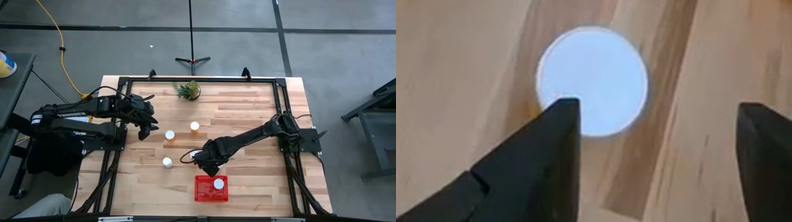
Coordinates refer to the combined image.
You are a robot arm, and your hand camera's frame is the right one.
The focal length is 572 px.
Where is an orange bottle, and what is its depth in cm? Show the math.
Pixel: (595, 80)
Edge pixels: (547, 48), (641, 111)
Size in the image = √((641 − 547)² + (111 − 48)²) = 113 px
True size ≈ 4.6 cm
Depth = focal length × true size ÷ size in the image = 572 × 4.6 ÷ 113 = 23.3 cm
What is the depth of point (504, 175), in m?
0.073
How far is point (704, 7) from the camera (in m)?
0.327
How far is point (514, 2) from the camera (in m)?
0.298
